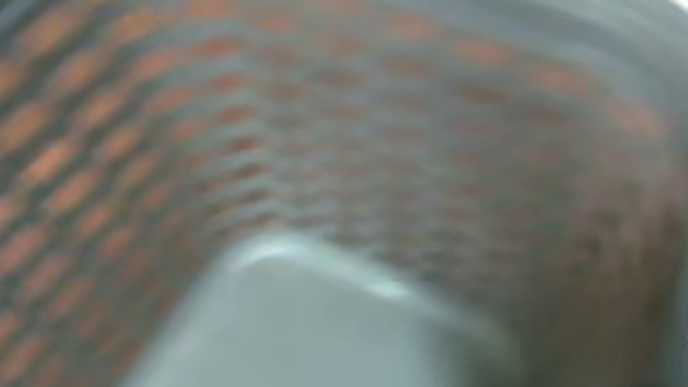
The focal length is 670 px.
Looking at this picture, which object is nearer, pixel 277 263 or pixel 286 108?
pixel 286 108

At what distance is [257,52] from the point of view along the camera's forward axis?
0.347 metres

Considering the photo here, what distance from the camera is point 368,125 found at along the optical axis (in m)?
0.351

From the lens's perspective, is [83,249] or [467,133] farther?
[83,249]

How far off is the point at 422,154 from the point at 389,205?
0.188 feet

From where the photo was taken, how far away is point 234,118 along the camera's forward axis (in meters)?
0.389

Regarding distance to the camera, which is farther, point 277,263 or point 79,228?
point 277,263

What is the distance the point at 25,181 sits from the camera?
0.318 metres

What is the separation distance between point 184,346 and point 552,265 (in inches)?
9.29

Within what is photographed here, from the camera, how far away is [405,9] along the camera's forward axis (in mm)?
287

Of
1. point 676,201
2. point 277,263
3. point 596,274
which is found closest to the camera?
point 676,201

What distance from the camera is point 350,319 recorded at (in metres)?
0.439

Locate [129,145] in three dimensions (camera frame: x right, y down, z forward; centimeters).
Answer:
(-10.6, -2.3, 36.4)

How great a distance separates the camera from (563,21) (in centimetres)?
25.1

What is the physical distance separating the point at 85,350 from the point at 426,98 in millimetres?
229

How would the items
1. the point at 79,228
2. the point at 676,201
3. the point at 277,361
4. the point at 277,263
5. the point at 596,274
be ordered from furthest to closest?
the point at 277,263
the point at 277,361
the point at 79,228
the point at 596,274
the point at 676,201

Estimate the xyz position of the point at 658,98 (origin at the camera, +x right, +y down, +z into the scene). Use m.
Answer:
(0.115, -0.036, 0.236)

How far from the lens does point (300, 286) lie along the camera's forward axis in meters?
0.455

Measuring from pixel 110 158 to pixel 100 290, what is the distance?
74mm

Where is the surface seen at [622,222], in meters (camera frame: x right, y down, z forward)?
(0.120, 0.012, 0.275)

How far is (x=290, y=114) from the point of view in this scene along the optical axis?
0.373m

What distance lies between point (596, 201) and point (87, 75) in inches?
9.25

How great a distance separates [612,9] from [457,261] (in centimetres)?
19.7
